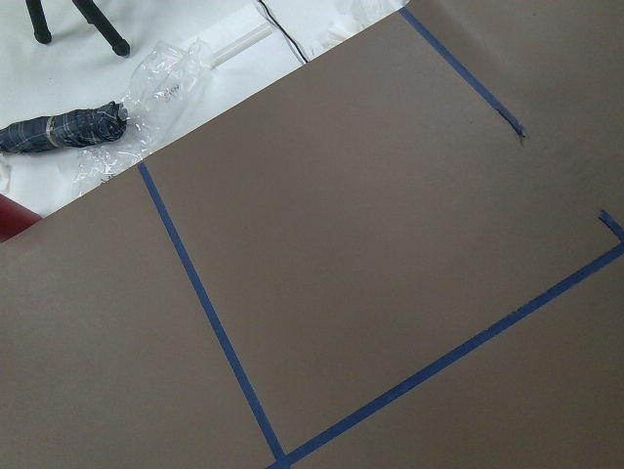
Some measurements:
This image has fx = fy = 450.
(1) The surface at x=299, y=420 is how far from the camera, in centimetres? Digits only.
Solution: 44.2
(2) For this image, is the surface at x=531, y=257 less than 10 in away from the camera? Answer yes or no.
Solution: No
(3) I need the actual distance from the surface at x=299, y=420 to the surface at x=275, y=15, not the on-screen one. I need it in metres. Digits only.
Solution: 0.655
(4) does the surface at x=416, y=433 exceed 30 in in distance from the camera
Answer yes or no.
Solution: No
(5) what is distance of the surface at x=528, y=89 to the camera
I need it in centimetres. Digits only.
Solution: 53.0
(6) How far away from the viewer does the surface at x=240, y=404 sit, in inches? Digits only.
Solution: 18.0
